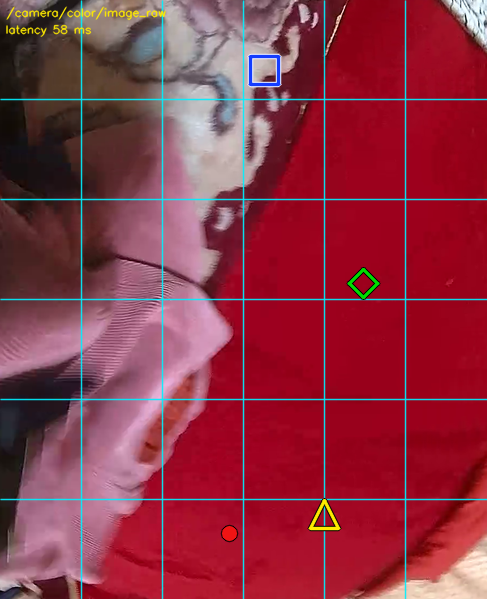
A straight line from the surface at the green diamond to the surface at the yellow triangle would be 29.6 cm long.
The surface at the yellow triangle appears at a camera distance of 35.3 cm.
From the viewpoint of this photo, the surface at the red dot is 35.5 cm away.
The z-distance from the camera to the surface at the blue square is 16.9 cm.
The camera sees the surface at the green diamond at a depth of 29.0 cm.
